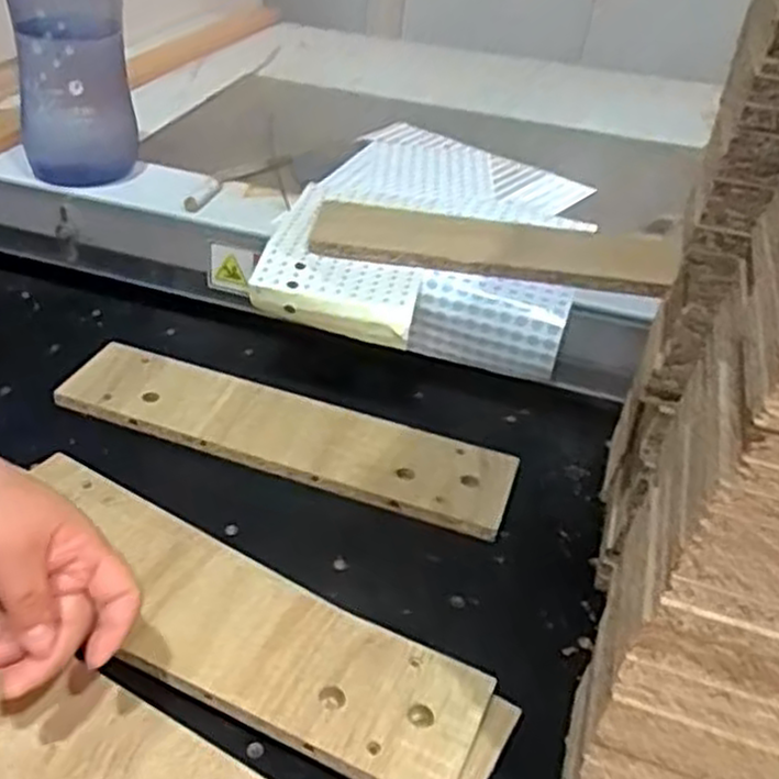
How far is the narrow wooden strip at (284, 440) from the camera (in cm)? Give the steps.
Edge pixels: (70, 375), (507, 501)
Physical span ~ 37.4 cm
Apparent span = sqrt((507 - 70)**2 + (501 - 375)**2) = 455 px
Focal length ~ 830 px
Depth = focal length * physical span / apparent span = 830 * 37.4 / 455 = 68.2 cm
